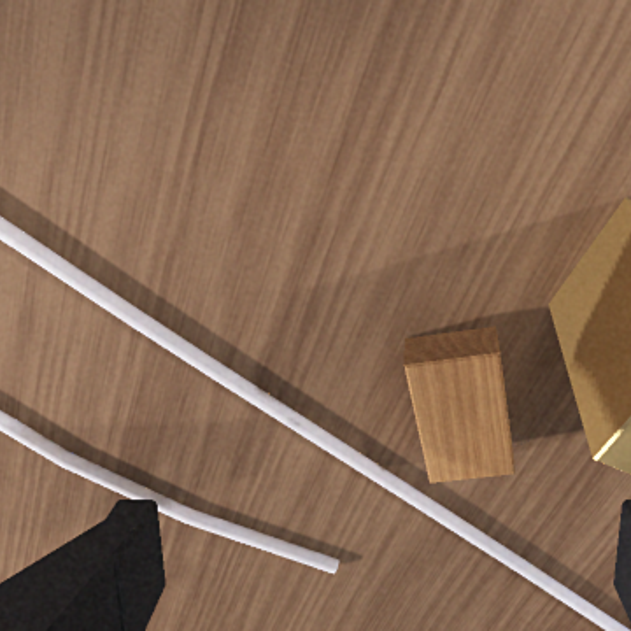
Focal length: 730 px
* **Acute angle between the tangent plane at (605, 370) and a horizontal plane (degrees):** 90
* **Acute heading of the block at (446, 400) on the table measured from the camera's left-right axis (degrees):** 76
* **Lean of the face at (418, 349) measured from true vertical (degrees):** 0
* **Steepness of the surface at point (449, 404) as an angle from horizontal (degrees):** 0
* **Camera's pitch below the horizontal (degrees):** 56
